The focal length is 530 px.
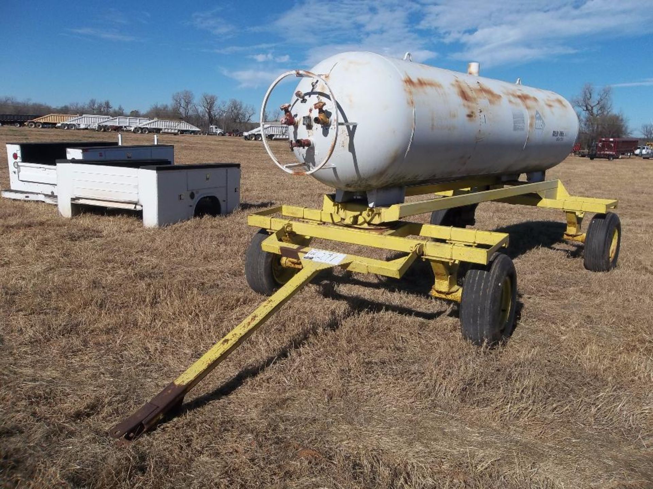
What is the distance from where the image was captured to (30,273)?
5.25 metres

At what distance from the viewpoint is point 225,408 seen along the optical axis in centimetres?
312

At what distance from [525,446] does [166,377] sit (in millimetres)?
2207

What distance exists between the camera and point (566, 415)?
3164mm

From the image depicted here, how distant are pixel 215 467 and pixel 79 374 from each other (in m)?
1.36

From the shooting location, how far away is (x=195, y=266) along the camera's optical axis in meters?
5.98

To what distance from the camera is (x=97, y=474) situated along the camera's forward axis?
2.43 m

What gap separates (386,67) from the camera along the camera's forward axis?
160 inches

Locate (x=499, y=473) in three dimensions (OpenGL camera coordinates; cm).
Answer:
(84, -111, -258)

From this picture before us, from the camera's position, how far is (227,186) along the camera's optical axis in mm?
8969

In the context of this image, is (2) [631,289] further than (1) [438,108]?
Yes

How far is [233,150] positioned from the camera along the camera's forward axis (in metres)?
34.6

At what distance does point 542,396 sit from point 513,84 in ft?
13.4

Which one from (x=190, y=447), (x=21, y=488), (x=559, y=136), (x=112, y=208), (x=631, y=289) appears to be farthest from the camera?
(x=112, y=208)

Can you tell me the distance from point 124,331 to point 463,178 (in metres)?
3.80

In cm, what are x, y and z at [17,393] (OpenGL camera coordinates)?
(-178, -86, -307)

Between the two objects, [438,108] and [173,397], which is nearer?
[173,397]

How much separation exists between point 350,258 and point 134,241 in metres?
3.71

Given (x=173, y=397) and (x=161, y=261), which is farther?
(x=161, y=261)

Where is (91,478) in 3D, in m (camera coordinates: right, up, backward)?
(-1.06, -1.06, -2.40)

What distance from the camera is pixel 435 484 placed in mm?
2494

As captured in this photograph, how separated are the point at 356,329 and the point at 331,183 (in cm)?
123

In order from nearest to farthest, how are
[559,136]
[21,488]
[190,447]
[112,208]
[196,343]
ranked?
[21,488] → [190,447] → [196,343] → [559,136] → [112,208]
